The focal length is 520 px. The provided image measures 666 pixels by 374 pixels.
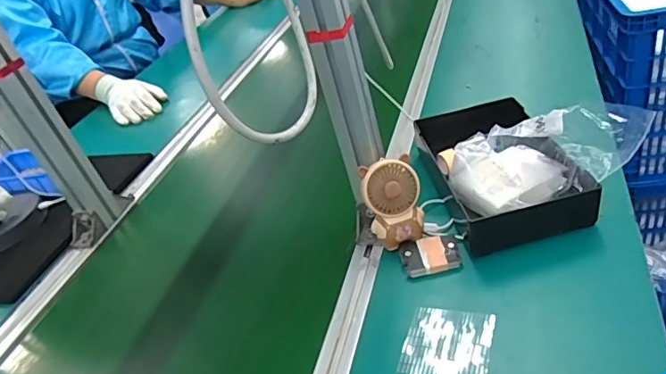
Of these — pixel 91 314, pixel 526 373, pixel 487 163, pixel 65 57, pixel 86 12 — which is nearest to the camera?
pixel 526 373

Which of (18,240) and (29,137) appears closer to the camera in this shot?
(29,137)

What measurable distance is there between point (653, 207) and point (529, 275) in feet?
2.573

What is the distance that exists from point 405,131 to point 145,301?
0.446m

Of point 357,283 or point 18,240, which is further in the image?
point 18,240

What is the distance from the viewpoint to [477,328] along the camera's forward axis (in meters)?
0.515

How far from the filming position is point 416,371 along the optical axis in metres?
0.495

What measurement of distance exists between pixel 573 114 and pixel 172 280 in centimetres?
56.5

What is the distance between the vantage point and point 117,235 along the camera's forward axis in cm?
84.6

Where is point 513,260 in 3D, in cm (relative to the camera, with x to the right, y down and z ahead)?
(21.1, 8.5, 58.3)

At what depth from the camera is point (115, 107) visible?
1.145 meters

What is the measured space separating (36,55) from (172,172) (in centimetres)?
53.2

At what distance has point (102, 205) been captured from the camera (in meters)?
0.826

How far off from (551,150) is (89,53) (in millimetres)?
1206

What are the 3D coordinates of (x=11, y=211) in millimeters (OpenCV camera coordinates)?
(-478, 39, 843)

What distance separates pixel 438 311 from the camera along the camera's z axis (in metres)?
0.543

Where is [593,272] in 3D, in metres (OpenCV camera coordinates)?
(0.291, 0.096, 0.548)

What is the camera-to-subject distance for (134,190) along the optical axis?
0.918m

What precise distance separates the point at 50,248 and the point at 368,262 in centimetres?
50.9

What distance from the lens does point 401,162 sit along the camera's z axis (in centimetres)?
60.8

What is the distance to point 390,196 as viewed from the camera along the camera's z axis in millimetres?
610

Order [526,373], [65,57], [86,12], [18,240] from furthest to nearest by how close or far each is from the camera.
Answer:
[86,12]
[65,57]
[18,240]
[526,373]

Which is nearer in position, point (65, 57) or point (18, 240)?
point (18, 240)
